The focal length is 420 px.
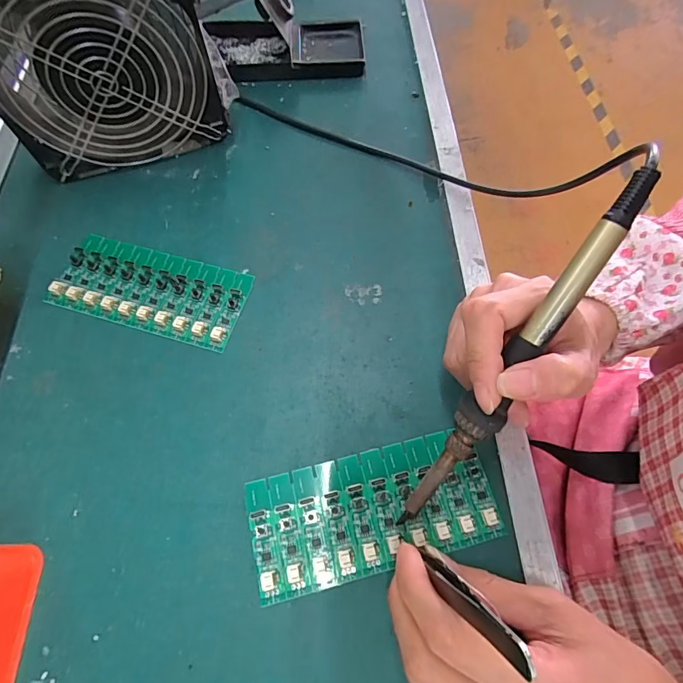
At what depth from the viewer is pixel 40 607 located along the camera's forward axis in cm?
23.2

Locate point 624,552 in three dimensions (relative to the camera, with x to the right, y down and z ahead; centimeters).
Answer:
(21.1, 15.7, 32.1)

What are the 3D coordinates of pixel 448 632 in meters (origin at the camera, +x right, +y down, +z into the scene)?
(0.041, 0.111, 0.166)

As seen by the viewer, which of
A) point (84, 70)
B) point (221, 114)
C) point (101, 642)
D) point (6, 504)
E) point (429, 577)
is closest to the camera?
point (429, 577)

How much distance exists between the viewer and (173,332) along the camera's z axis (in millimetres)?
294

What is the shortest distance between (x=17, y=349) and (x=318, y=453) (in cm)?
21.8

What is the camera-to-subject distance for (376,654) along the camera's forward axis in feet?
0.713

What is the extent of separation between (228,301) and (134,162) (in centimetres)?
16.0

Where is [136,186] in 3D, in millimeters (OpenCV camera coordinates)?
(-170, -129, 348)

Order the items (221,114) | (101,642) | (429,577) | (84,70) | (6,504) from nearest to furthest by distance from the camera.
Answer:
(429,577), (101,642), (6,504), (84,70), (221,114)

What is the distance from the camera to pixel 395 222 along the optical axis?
33.6 centimetres

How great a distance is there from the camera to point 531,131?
1.460 m

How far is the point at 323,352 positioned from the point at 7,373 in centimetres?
21.0

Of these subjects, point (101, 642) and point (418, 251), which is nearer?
point (101, 642)

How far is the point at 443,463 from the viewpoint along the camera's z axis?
0.222 meters

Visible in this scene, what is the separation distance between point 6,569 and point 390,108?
430mm

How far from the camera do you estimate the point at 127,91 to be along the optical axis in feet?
0.978

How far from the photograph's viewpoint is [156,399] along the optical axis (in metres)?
0.275

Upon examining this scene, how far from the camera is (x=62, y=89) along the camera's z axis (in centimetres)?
28.5

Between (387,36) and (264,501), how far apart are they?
1.492 feet

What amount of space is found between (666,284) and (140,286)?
0.364m

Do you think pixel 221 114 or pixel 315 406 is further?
pixel 221 114

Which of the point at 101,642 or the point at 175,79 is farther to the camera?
the point at 175,79
